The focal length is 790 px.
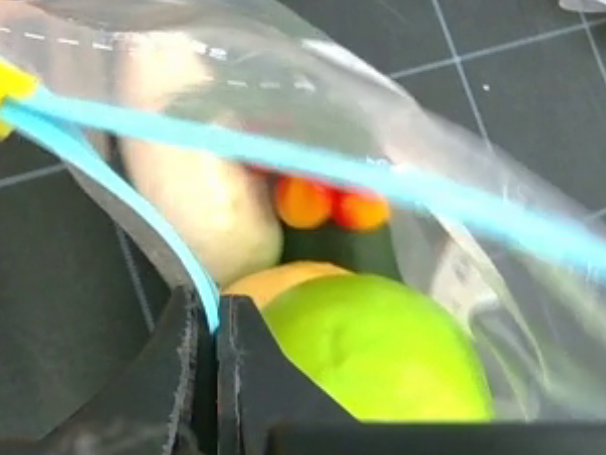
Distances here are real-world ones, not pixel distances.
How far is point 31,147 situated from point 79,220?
3.8 cm

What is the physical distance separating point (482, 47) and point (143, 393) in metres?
0.401

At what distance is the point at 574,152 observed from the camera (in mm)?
472

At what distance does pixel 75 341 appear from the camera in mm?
330

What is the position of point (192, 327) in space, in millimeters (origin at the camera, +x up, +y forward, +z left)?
(-15, 119, 17)

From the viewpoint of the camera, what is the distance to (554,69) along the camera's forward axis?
18.76 inches

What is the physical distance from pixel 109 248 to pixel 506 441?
1.055ft

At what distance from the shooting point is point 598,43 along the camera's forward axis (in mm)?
496

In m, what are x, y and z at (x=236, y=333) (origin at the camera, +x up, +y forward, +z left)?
(-0.015, 0.116, 0.010)

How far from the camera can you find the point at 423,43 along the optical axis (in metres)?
0.437

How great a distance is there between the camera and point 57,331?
0.327m

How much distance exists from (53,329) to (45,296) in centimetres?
1.4

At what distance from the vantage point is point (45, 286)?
328 millimetres

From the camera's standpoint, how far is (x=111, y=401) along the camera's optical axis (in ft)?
0.295

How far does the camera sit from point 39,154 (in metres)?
0.335

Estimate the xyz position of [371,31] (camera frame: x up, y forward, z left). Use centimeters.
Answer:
(10.4, 42.3, -3.6)
